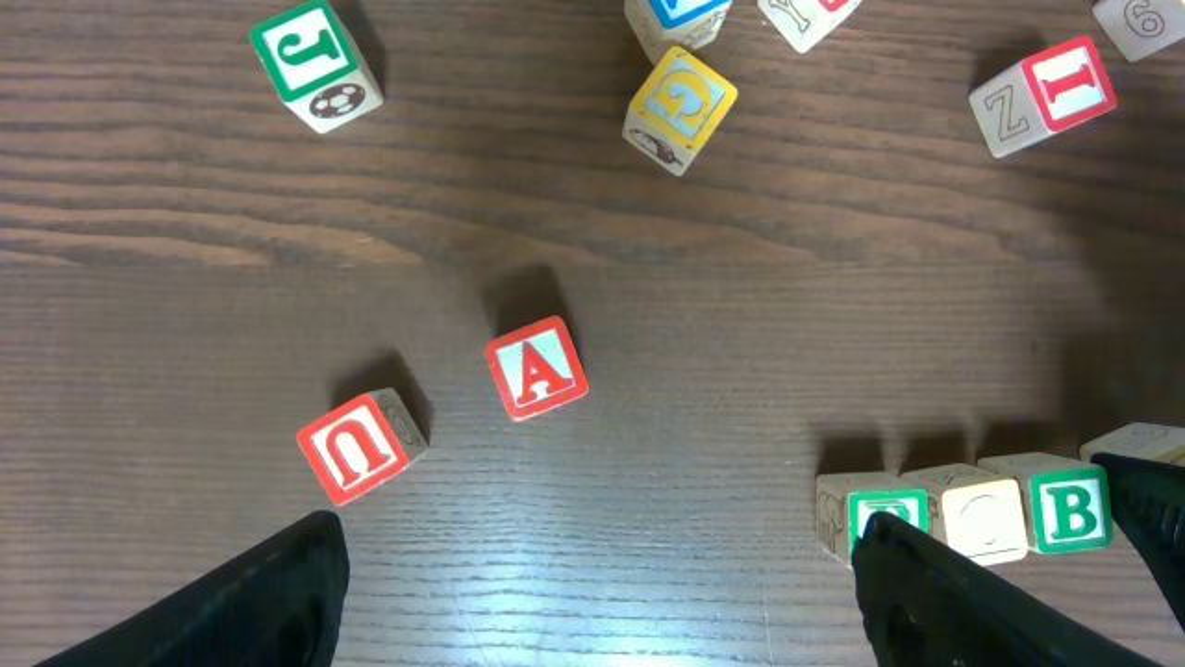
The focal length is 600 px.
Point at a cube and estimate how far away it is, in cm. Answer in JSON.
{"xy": [1050, 91], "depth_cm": 22.2}
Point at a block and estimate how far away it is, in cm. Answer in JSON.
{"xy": [306, 49], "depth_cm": 21.1}
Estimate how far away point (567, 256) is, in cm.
24.5
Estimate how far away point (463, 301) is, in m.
0.243
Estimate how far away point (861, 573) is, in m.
0.093
